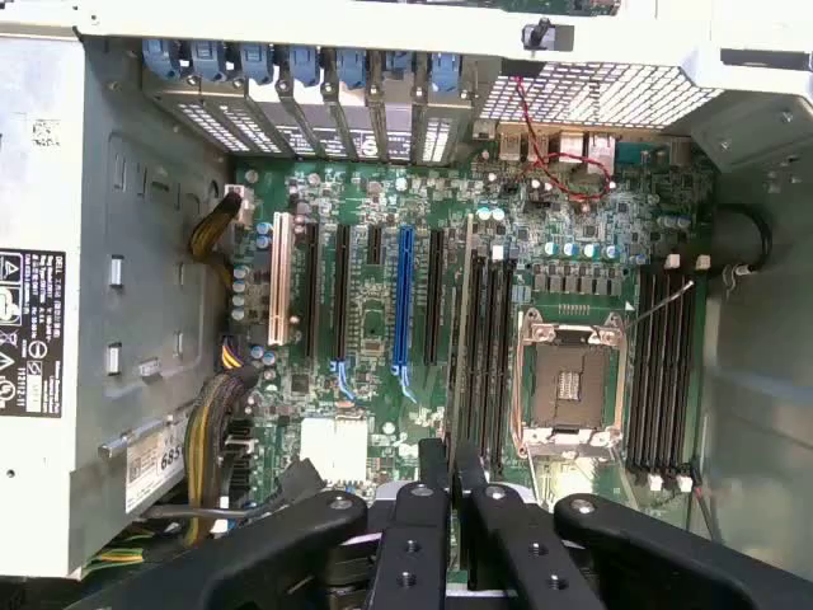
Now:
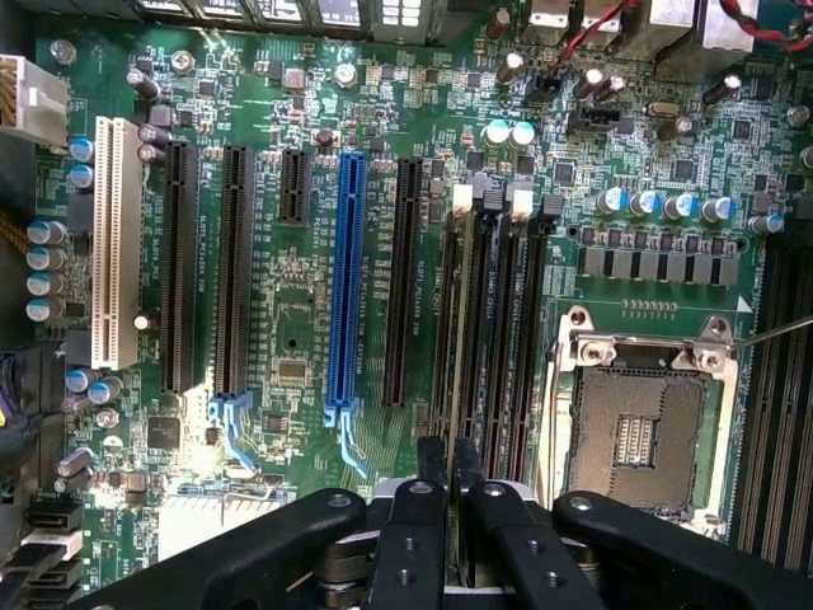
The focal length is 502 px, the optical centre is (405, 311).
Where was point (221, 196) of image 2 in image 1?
[335, 251]
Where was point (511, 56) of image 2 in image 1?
[490, 174]
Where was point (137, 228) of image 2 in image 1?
[290, 269]
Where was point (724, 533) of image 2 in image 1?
[624, 439]
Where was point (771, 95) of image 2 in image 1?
[638, 188]
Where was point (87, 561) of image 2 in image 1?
[256, 457]
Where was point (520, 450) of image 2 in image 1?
[501, 390]
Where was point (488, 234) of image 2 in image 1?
[480, 269]
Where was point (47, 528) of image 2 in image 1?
[239, 434]
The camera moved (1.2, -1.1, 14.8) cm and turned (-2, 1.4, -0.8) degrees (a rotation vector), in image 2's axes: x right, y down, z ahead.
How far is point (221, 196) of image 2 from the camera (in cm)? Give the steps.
Match in image 1: (335, 251)
Lens distortion: small
Corrected for the turn = (335, 251) rotated by (2, -1.4, 0.8) degrees = (323, 232)
Parallax in x = 323 - 221 = 102 px
Pixels from centre = 323 - 405 = -82 px
Depth = (focal length × move right - pixels from centre × move ahead) / parallax = (502 × 1.2 - (-82) × 14.8) / 102 = (602.4 - (-1213.6)) / 102 = 1816 / 102 = 17.8 cm
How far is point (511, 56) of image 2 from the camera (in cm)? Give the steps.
Match in image 1: (490, 174)
Lens distortion: small
Corrected for the turn = (490, 174) rotated by (2, -1.4, 0.8) degrees = (480, 157)
Parallax in y = 157 - 56 = 101 px
Pixels from centre = 157 - 311 = -154 px
Depth = (focal length × move down - pixels from centre × move ahead) / parallax = (502 × (-1.1) - (-154) × 14.8) / 101 = (-552.2 - (-2279.2)) / 101 = 1727 / 101 = 17.1 cm
